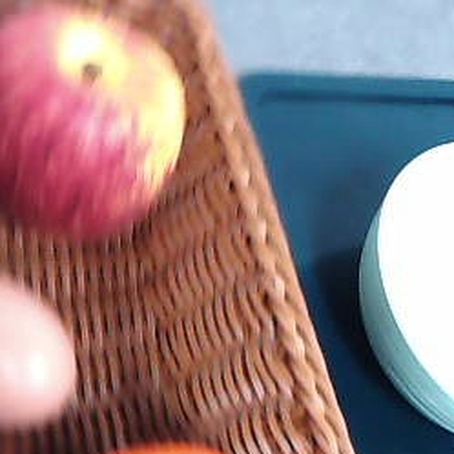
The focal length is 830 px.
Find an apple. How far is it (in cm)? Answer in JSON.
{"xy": [75, 121], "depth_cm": 25.8}
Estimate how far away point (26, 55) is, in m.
0.26
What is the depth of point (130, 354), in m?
0.31
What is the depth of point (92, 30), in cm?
27.9
